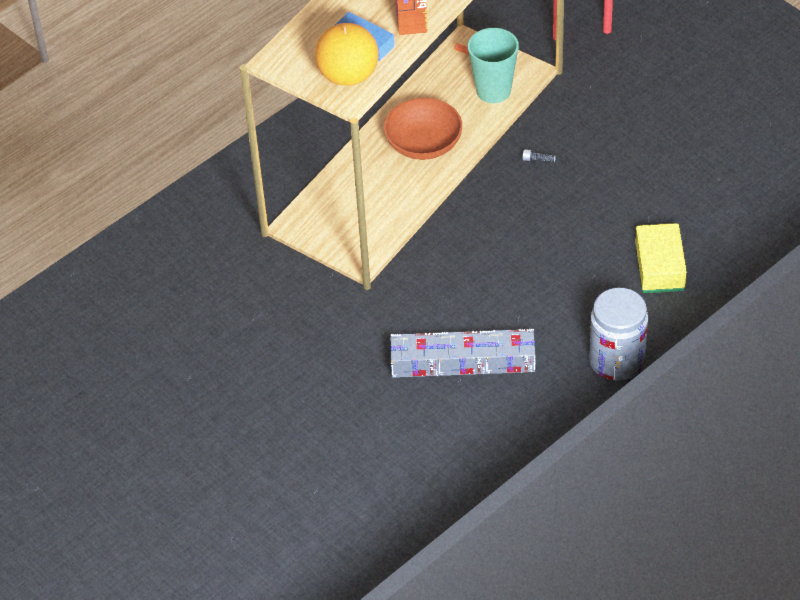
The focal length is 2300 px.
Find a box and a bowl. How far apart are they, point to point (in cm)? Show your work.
Box: pixel (462, 353), depth ≈ 298.8 cm
Bowl: pixel (423, 128), depth ≈ 327.8 cm
Offset across the image ≈ 31.7 cm
Depth offset = 327.8 − 298.8 = 29.0 cm
Total distance = √(offset across the image² + depth offset²) = √(31.7² + 29.0²) = 43.0 cm
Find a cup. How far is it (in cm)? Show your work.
Position in the image: (493, 63)
Edges: (493, 28), (493, 103)
Size in pixels = 103 − 28 = 75 px
Real size ≈ 10.7 cm
Depth = focal length × real size ÷ size in pixels = 2300 × 10.7 ÷ 75 = 328.1 cm
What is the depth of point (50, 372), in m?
3.040
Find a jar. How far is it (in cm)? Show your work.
Position in the image: (618, 334)
Edges: (616, 379), (621, 288)
Size in pixels = √((621 − 616)² + (379 − 288)²) = 91 px
Real size ≈ 12.3 cm
Depth = focal length × real size ÷ size in pixels = 2300 × 12.3 ÷ 91 = 310.9 cm
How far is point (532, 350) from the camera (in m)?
2.986
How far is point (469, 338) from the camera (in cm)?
300.3
